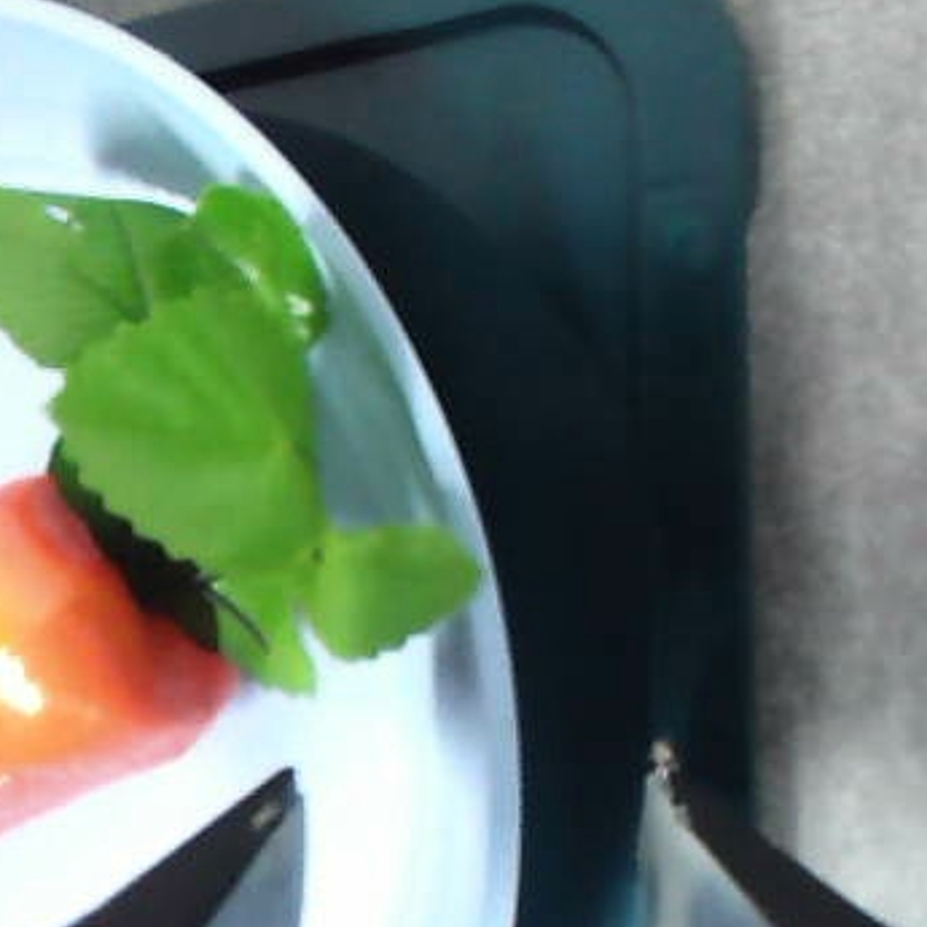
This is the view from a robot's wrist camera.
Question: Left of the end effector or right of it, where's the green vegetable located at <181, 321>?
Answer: I'm going with left.

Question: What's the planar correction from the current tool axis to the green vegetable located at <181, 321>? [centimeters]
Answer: It's 2.7 centimeters left and 5.3 centimeters up in the gripper's frame.

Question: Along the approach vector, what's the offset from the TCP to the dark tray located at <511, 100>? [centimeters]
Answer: Around 5.4 centimeters forward.

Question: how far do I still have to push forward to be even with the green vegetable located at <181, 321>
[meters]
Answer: Approx. 0.005 meters.

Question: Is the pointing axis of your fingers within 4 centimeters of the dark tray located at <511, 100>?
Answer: No

